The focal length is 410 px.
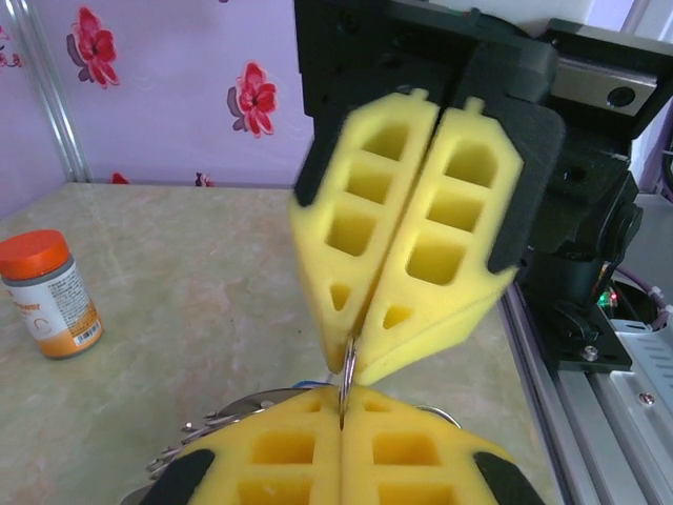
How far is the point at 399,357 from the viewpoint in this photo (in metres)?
0.091

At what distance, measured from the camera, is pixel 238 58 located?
658 mm

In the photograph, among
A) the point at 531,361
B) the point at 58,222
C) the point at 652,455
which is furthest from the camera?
the point at 58,222

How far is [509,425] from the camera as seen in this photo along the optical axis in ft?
1.014

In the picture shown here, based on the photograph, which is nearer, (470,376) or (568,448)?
(568,448)

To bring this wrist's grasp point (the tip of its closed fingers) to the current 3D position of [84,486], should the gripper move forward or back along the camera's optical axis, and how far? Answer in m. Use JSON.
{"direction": "forward", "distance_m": 0.180}

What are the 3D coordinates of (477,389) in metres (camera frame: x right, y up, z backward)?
(0.116, -0.113, -0.338)

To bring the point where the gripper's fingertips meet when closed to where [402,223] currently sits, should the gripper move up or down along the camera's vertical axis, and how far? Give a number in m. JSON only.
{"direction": "up", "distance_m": 0.036}

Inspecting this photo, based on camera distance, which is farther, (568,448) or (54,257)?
(54,257)

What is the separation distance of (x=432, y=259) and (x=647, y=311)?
17.28 inches

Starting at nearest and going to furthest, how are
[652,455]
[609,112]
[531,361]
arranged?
[609,112]
[652,455]
[531,361]

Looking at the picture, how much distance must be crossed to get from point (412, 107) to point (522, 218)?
0.036m

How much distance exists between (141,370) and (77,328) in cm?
7.1

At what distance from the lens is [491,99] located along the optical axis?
95 mm

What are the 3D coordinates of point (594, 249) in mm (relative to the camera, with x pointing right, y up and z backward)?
(219, 2, -348)

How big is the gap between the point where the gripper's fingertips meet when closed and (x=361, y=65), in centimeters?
8.7

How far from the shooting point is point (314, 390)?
86 millimetres

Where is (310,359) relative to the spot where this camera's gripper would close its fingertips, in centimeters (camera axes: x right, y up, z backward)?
(-2.4, -6.6, -27.6)

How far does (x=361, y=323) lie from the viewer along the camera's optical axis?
0.090 m

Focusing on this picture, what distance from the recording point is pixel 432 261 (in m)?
0.094

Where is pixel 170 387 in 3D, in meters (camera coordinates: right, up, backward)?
(-0.140, -0.114, -0.346)

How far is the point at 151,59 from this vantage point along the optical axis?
0.675 m

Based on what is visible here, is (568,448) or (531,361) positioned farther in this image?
(531,361)

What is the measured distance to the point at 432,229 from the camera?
9.0 centimetres

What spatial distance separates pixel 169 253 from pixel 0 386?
0.746 feet

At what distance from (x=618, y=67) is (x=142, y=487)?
333mm

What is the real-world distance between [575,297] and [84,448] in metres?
0.431
